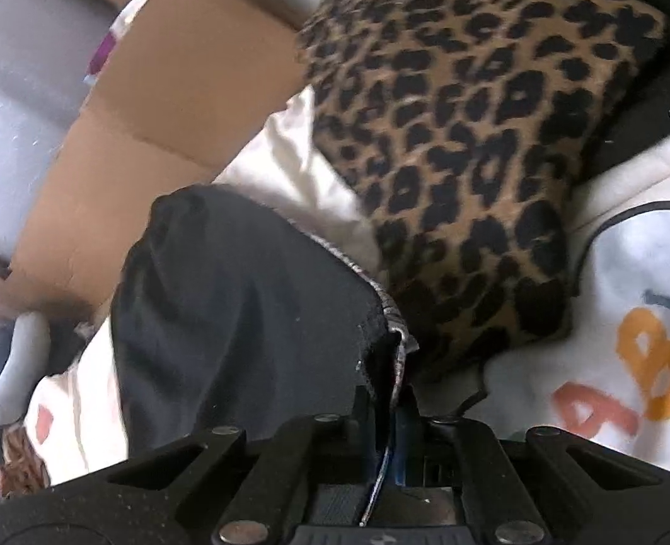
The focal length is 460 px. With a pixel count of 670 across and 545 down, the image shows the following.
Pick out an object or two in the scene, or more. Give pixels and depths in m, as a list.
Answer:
- opened cardboard box [158,111]: 0.498 m

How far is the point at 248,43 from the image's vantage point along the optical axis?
433 millimetres

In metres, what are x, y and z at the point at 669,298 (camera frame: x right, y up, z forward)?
(0.128, -0.009, 0.147)

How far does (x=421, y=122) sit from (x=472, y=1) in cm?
8.2

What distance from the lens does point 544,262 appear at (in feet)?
0.571

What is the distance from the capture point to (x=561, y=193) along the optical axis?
6.93 inches

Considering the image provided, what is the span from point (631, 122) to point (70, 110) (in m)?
0.720

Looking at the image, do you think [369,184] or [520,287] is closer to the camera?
[520,287]

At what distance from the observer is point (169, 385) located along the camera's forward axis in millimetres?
390

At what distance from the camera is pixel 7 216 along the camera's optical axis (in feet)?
2.340

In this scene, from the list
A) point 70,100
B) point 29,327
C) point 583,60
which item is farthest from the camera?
point 29,327

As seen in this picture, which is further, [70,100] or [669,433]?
[70,100]

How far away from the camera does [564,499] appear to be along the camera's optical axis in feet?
0.203

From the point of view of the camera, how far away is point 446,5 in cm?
23.0

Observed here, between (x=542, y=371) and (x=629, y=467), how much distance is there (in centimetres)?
11.5

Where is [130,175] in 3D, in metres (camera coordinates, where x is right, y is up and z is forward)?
(-0.284, 0.135, 0.598)

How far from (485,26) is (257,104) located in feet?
1.137

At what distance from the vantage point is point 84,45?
64.3 centimetres
